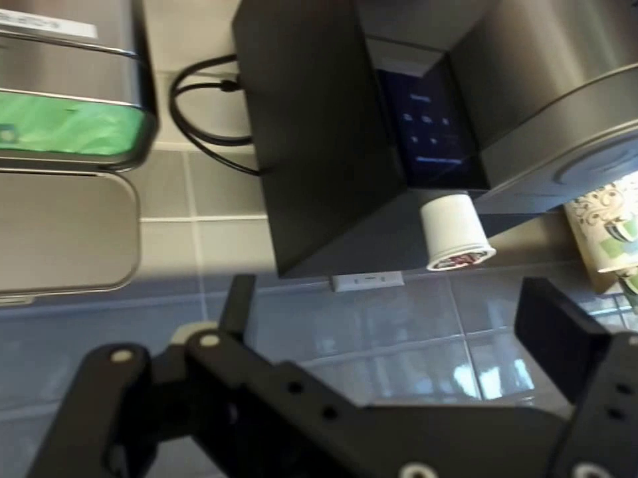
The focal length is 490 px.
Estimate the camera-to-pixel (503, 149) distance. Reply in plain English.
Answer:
Pixel (503, 149) sits 358 millimeters from the camera.
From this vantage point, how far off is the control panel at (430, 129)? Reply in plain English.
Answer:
The depth of the control panel at (430, 129) is 352 millimeters.
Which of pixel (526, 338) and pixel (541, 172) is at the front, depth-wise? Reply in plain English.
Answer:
Between pixel (541, 172) and pixel (526, 338), the nearer to the camera turns out to be pixel (526, 338).
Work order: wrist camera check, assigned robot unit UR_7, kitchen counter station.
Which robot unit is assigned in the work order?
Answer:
The assigned robot unit is UR_7.
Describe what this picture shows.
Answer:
A black gripper is in front of a black and silver machine with a dark touch panel, with a small white cup-shaped pod beside it and an open metal container holding something green nearby.
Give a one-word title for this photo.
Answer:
Countertop
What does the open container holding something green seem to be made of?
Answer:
Shiny metal
